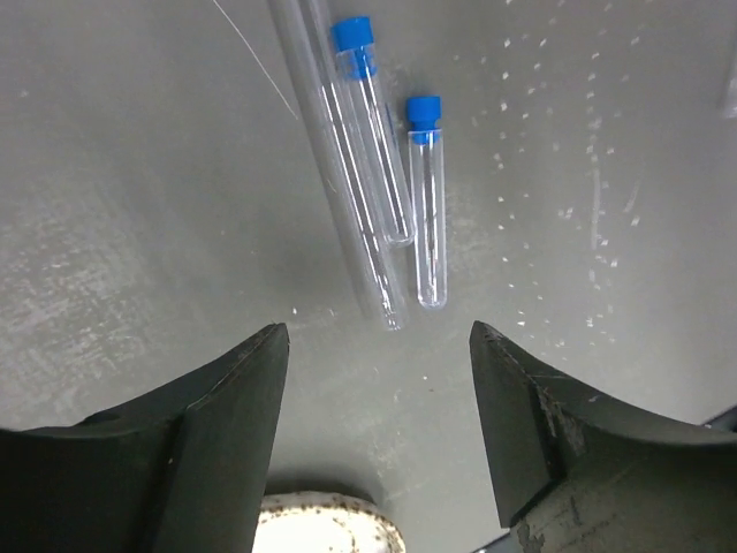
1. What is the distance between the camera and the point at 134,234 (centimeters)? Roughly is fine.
16 cm
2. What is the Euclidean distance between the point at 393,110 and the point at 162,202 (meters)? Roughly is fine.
0.09 m
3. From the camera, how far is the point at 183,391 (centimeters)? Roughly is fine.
9 cm
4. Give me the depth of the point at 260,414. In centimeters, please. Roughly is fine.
12 cm
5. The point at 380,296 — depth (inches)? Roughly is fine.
8 in
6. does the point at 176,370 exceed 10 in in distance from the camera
no
